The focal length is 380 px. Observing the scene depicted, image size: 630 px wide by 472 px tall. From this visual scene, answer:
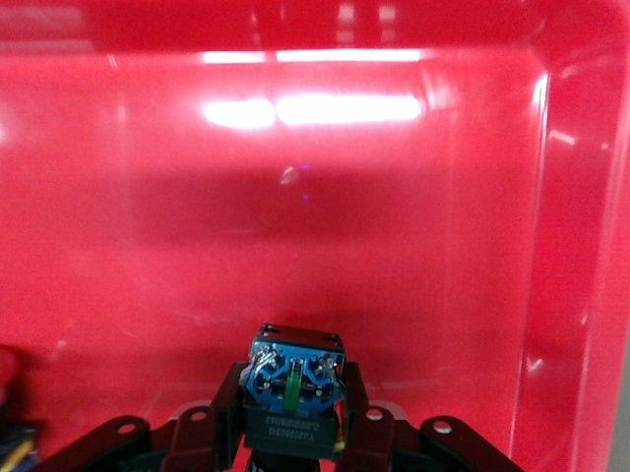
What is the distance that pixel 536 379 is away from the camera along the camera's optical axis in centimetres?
16.8

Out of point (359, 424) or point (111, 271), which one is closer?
point (359, 424)

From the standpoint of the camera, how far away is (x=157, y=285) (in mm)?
163

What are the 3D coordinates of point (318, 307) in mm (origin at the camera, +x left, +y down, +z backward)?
(0, 29, -167)

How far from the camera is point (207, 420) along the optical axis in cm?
11.4

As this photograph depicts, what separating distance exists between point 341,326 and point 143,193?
10.1cm

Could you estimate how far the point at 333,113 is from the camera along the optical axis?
14.9cm

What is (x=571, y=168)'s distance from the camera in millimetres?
146

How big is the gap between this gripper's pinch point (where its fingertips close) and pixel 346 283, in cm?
4.9

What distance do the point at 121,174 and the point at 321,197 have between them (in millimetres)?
81

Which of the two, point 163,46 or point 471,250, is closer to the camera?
point 163,46

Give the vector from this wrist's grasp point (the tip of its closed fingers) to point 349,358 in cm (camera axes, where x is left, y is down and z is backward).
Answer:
(-2.5, -0.9, -0.8)

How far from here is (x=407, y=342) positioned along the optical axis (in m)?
0.171

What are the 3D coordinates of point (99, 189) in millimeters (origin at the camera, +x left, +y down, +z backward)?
(89, -21, -154)

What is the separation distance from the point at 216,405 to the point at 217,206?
7.6 centimetres

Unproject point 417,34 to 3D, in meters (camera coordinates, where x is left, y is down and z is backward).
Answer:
(-0.037, -0.076, -0.139)

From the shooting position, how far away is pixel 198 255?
6.32 inches

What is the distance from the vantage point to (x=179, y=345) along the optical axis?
17.0 cm

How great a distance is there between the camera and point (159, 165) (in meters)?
0.152

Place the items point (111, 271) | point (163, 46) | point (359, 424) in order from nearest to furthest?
1. point (359, 424)
2. point (163, 46)
3. point (111, 271)

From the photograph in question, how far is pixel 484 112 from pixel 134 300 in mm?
165

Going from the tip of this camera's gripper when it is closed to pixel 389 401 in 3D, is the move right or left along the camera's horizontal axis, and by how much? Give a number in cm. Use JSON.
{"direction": "right", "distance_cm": 4.4}

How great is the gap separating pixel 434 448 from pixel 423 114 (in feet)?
0.382

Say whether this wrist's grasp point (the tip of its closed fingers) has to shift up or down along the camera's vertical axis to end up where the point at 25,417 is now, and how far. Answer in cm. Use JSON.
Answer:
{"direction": "down", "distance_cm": 2.0}

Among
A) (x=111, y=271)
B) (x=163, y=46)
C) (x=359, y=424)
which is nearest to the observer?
(x=359, y=424)

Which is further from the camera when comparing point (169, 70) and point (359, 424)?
point (169, 70)

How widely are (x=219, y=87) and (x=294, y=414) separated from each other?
12.3cm
